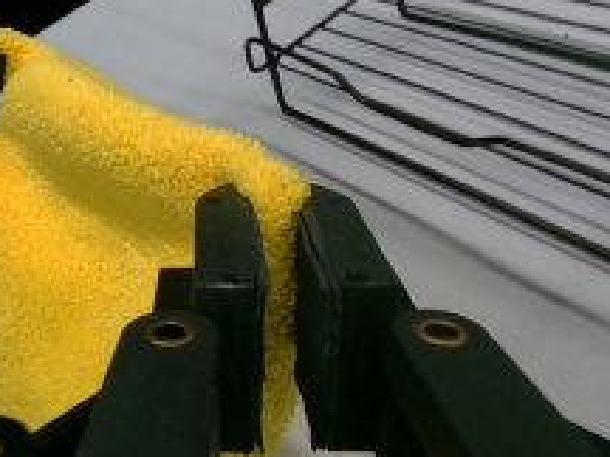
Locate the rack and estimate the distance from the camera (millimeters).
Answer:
[537,97], 310 millimeters

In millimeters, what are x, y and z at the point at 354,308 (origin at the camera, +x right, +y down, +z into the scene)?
(6, 10, 76)

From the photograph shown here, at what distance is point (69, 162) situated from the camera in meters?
0.143

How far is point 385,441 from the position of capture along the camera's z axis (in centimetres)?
7.7

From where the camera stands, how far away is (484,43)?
34.6 cm

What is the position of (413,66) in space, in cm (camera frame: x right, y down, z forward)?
(5.8, -8.9, 34.2)

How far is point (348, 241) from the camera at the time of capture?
0.088 m

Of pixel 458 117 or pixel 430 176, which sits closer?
pixel 430 176

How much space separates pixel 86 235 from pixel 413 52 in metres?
0.255

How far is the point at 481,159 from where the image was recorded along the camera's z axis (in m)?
0.289

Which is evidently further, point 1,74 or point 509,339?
point 509,339

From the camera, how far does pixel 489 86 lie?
32.2cm

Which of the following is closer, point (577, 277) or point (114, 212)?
point (114, 212)

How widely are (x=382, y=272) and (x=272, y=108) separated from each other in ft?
0.886

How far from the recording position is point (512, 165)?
284mm

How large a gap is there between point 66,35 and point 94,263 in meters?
0.364

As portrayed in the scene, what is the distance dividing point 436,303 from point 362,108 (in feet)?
0.408

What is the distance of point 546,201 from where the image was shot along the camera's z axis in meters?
0.268

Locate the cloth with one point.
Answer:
(69, 224)
